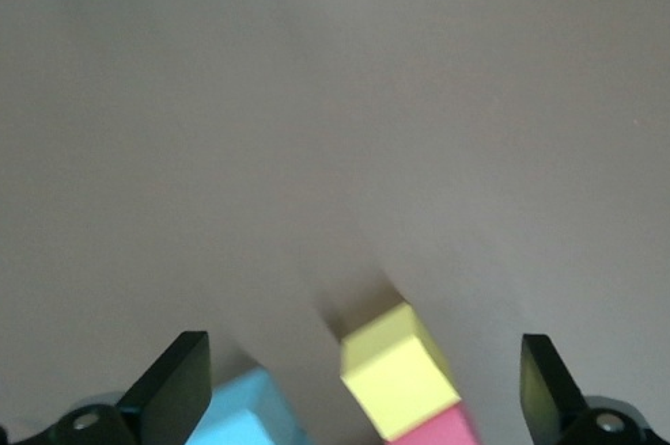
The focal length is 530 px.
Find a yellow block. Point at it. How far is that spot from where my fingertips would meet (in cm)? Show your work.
Where the fingertips would meet: pixel (365, 363), depth ≈ 16.4 cm
Yellow block: pixel (396, 372), depth ≈ 37.8 cm
Ahead = object depth − fingertip depth = 37.8 − 16.4 = 21.4 cm
Right of the fingertips ≈ 0.9 cm
Down from the fingertips ≈ 8.8 cm
Total distance = √(ahead² + right² + down²) = √(21.4² + 0.9² + 8.8²) = 23.2 cm
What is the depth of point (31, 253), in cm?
40.2
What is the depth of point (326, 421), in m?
0.442
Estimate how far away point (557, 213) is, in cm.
43.3
